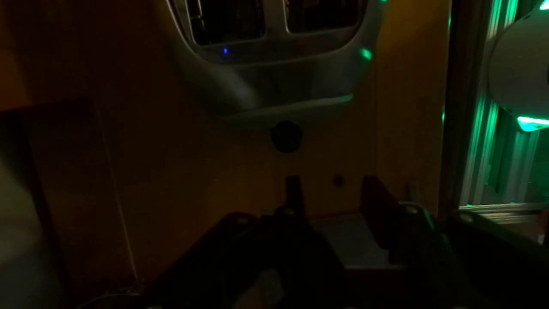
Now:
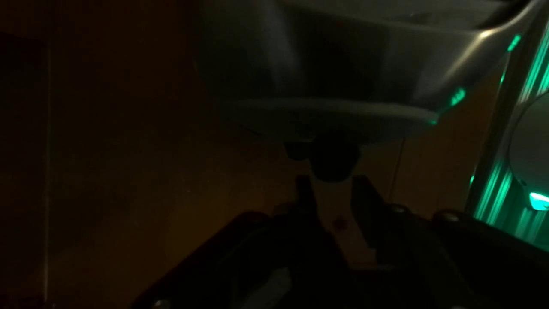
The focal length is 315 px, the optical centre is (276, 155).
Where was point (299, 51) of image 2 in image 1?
[247, 86]
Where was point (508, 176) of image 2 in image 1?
[493, 106]
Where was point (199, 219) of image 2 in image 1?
[231, 198]
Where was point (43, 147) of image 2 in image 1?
[109, 169]
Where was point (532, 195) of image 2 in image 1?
[519, 119]
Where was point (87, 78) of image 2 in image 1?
[126, 113]
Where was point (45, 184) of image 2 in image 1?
[117, 195]
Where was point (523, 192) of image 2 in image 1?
[511, 118]
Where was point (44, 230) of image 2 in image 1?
[124, 227]
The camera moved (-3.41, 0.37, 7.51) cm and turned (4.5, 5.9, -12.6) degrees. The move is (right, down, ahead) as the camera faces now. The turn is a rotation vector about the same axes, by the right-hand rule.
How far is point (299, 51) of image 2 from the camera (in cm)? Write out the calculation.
Same point in image 1: (247, 86)
Lens distortion: small
With the camera's turn undone = (247, 86) rotated by (-4.5, -5.9, 12.6) degrees = (228, 103)
Parallax in x = 228 - 299 = -71 px
Pixels from centre = 228 - 276 = -48 px
Depth = (focal length × move right - pixels from centre × move ahead) / parallax = (315 × (-3.41) - (-48) × 7.51) / (-71) = (-1074.15 - (-360.48)) / (-71) = -713.67 / (-71) = 10.1 cm
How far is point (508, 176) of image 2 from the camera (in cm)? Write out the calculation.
Same point in image 1: (493, 106)
Lens distortion: small
With the camera's turn undone = (493, 106) rotated by (-4.5, -5.9, 12.6) degrees = (450, 175)
Parallax in x = 450 - 508 = -58 px
Pixels from centre = 450 - 276 = 174 px
Depth = (focal length × move right - pixels from centre × move ahead) / parallax = (315 × (-3.41) - 174 × 7.51) / (-58) = (-1074.15 - 1306.74) / (-58) = -2380.89 / (-58) = 41.0 cm
